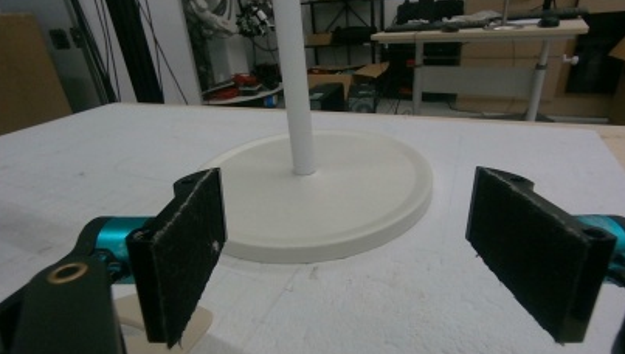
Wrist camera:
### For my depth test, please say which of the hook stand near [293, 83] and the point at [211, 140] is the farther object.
The point at [211, 140]

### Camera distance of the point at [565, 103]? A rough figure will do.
Around 2.04 m

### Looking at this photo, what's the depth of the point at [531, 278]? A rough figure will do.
Around 0.08 m

